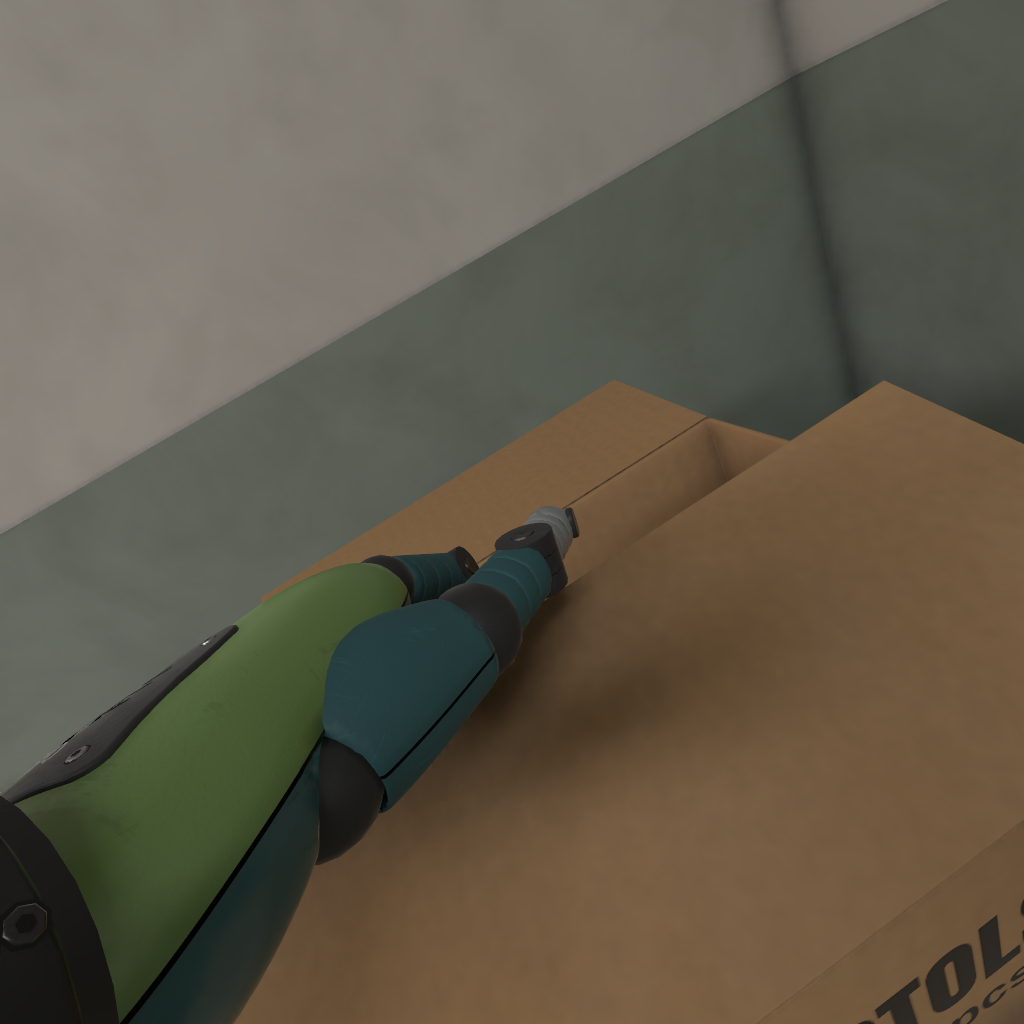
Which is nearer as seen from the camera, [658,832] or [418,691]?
[418,691]

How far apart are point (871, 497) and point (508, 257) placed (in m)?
0.430

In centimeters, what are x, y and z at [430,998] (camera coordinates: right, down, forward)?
(-1.8, 11.0, 12.4)

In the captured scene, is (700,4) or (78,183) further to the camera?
(700,4)

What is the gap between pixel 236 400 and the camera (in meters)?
0.482

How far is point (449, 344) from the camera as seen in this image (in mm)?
521

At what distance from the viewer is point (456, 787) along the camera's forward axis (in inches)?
6.00

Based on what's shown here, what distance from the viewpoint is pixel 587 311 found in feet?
1.809

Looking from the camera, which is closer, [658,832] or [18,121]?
[658,832]

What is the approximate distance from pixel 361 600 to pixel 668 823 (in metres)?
0.090

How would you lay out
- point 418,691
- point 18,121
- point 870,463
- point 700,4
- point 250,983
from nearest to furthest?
point 250,983 → point 418,691 → point 870,463 → point 18,121 → point 700,4

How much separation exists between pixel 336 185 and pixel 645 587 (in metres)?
0.446

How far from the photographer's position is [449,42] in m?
0.444

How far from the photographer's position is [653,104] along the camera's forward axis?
50.7cm

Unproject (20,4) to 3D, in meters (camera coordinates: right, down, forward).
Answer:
(-0.327, -0.338, 0.365)

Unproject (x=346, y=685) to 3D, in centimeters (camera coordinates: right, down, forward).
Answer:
(-2.8, 3.0, 9.4)

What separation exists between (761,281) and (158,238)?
1.888ft

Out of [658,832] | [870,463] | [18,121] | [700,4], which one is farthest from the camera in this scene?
[700,4]

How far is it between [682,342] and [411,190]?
0.312m

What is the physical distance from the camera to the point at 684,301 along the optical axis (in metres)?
0.580

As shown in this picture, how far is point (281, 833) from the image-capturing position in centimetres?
7.3

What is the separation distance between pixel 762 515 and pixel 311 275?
0.437m

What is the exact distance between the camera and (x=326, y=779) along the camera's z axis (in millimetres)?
85
